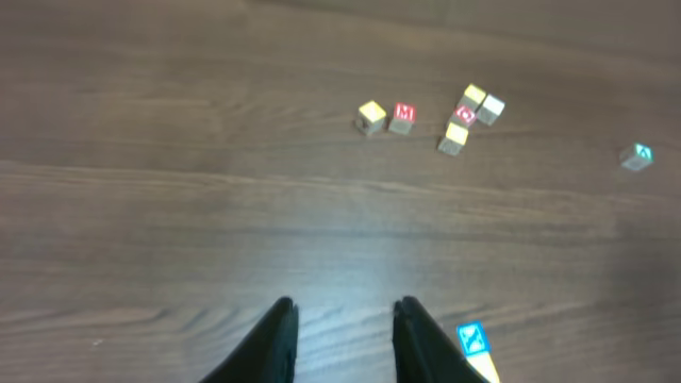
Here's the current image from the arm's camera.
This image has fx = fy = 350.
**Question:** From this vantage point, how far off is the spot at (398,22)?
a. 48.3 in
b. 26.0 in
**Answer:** b

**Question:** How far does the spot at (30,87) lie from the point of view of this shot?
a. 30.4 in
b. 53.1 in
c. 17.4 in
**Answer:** c

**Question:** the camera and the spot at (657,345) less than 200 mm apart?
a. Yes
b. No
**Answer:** b

